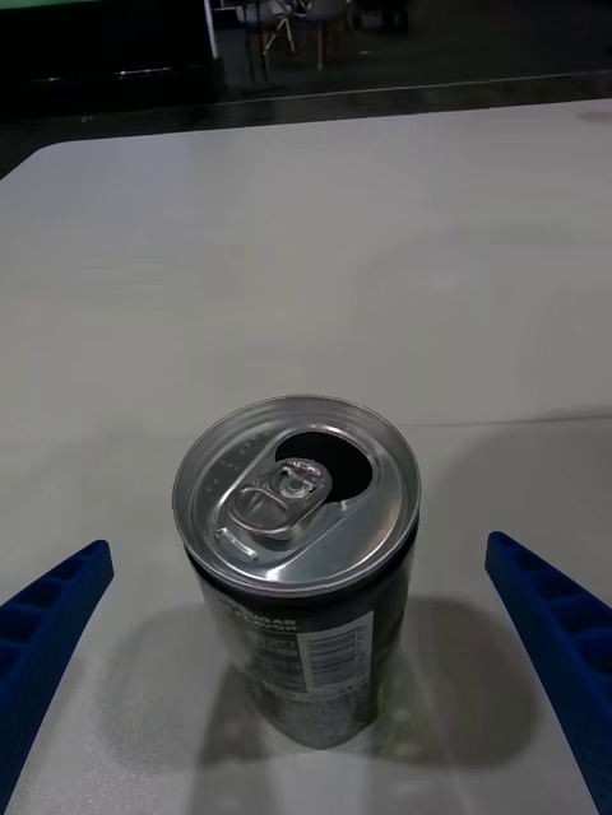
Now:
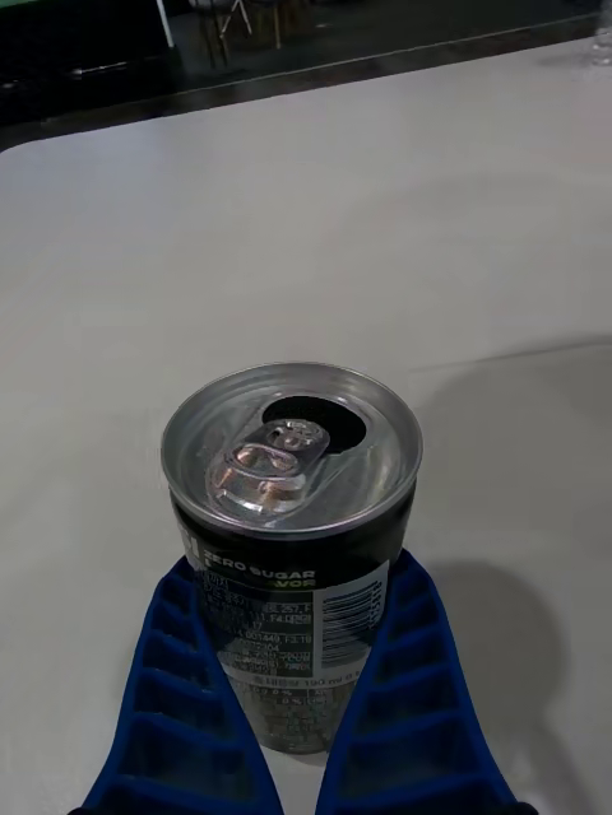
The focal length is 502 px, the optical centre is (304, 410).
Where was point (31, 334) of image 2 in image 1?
[51, 341]
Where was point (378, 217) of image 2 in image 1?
[411, 258]
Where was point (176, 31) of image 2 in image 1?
[221, 43]
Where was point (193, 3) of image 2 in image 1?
[241, 18]
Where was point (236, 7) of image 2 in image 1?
[282, 25]
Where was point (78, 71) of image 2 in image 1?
[121, 73]
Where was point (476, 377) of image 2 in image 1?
[502, 440]
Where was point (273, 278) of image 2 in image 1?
[301, 310]
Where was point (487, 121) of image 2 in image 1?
[527, 170]
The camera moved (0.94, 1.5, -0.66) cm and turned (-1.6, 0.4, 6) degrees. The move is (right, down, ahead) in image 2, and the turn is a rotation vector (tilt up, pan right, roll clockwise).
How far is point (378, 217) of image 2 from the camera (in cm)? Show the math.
Same point in image 1: (411, 258)
Lens distortion: small
With the camera's turn undone = (411, 258) rotated by (1.6, -0.4, -6) degrees = (391, 233)
Disparity in y = 233 - 217 = 16 px
Pixels from centre = 233 - 410 = -177 px
Depth = (focal length * move down - pixels from centre * move ahead) / disparity = (502 * 1.5 - (-177) * (-0.66)) / 16 = (753 - 116.82) / 16 = 636.18 / 16 = 39.8 cm
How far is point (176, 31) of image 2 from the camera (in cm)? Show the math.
Same point in image 1: (221, 43)
Lens distortion: small
With the camera's turn undone = (221, 43) rotated by (1.6, -0.4, -6) degrees = (176, 32)
Disparity in y = 32 - 31 = 1 px, too small to triangulate
Depth by eye ≈ 405.5 cm
